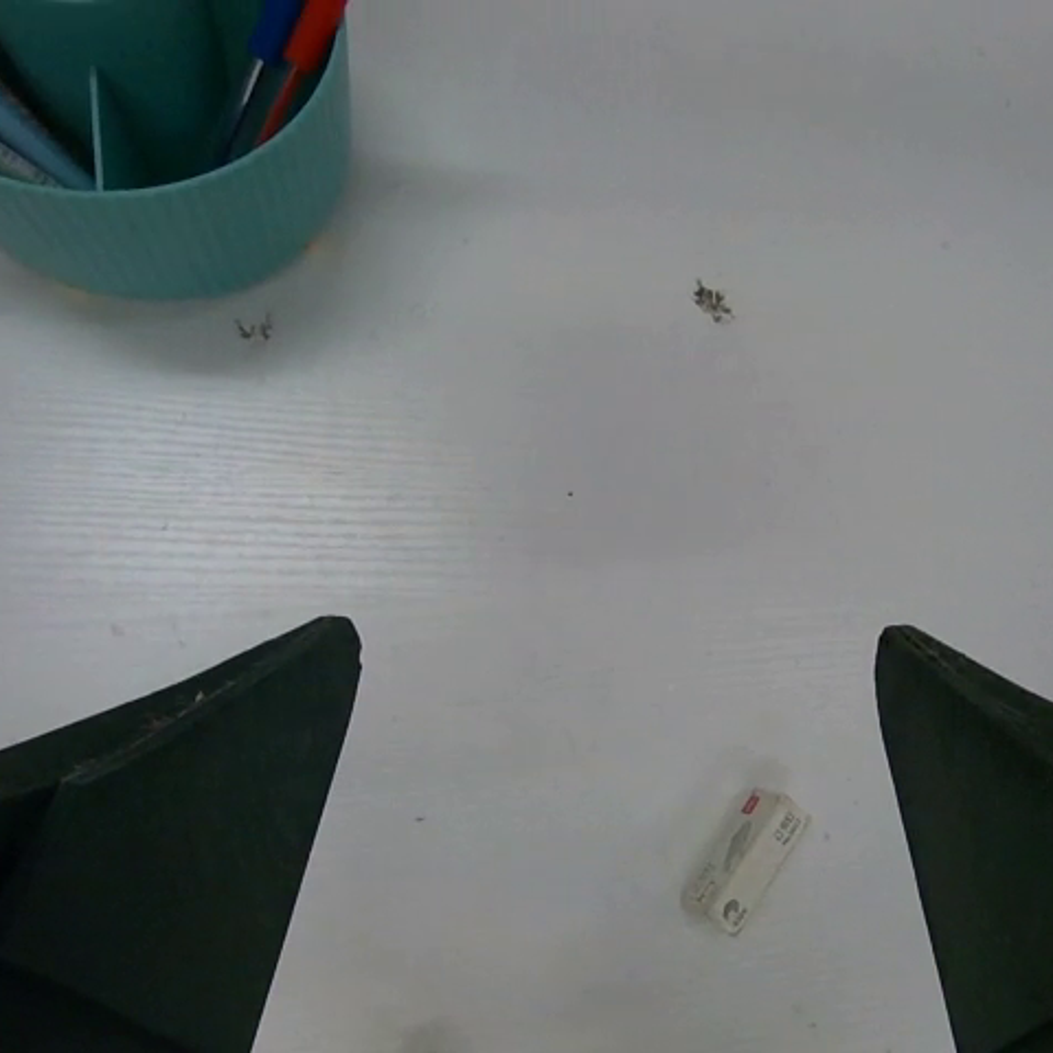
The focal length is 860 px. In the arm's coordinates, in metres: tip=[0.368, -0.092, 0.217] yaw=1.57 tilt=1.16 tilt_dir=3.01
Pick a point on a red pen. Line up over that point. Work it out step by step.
Red pen: pixel (297, 64)
Going straight down, the gripper lands at: (481, 707)
Offset right in the image: about -0.081 m
Offset up in the image: about 0.197 m
Image right, in the arm's axes = (cos(yaw), sin(yaw)) = (cos(1.57), sin(1.57)) = (0.001, 1.000)
Image up, in the arm's axes = (-sin(yaw), cos(yaw)) = (-1.000, 0.001)
Move = offset right * image right + offset up * image up = -0.081 * (0.001, 1.000) + 0.197 * (-1.000, 0.001) = (-0.197, -0.081) m
New position = tip + move = (0.368, -0.092) + (-0.197, -0.081) = (0.171, -0.173) m
Length of the move = sqrt((-0.197)^2 + (-0.081)^2) = 0.213 m
Lined up to begin with (within 0.02 m)? 0.213 >= 0.02, so no
